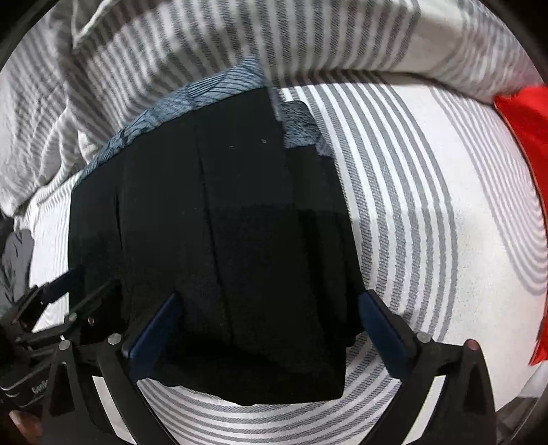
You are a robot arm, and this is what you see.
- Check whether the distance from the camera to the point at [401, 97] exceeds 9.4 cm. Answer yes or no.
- yes
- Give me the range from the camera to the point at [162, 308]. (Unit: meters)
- Close to 0.082 m.
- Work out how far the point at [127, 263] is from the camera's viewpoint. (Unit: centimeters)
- It's about 10.5 cm away.
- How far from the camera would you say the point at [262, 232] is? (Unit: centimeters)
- Somewhere near 9.3 cm.
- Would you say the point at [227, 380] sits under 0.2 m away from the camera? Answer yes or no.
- yes
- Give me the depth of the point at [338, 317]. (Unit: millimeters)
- It's about 90 mm away.
